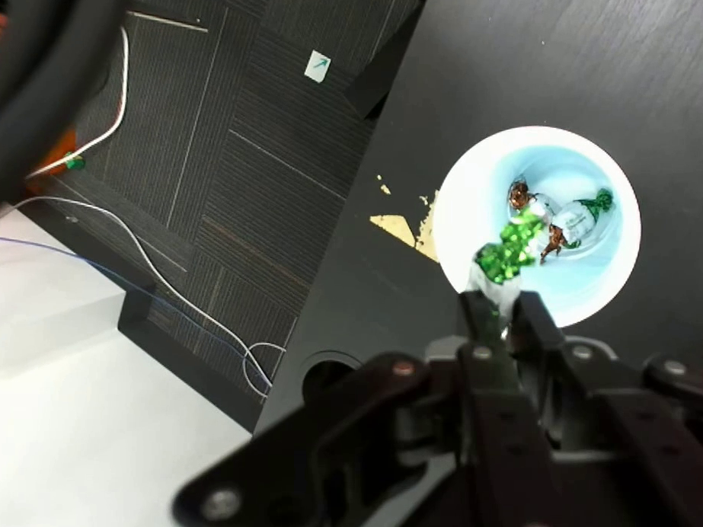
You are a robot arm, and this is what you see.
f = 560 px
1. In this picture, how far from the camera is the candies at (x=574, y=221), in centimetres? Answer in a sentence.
The candies at (x=574, y=221) has a depth from the camera of 32.9 centimetres.
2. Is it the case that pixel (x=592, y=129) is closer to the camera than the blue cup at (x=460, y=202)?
Nope
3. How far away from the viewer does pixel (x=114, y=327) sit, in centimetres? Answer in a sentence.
Along the camera's viewing axis, pixel (x=114, y=327) is 164.4 centimetres out.
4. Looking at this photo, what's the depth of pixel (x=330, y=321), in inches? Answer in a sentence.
Measured from the camera, pixel (x=330, y=321) is 18.5 inches away.
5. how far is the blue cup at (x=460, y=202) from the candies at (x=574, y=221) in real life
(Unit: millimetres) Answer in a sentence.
distance from the candies at (x=574, y=221) to the blue cup at (x=460, y=202) is roughly 98 millimetres
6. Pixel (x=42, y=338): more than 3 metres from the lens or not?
Nope
